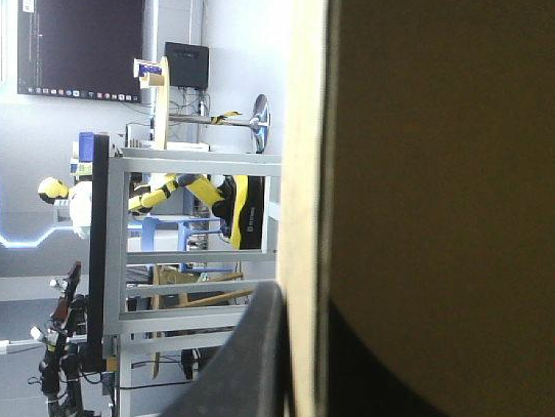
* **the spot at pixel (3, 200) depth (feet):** 18
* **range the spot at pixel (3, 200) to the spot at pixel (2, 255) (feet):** 2
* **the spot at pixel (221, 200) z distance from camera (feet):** 13
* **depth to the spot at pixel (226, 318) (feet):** 7
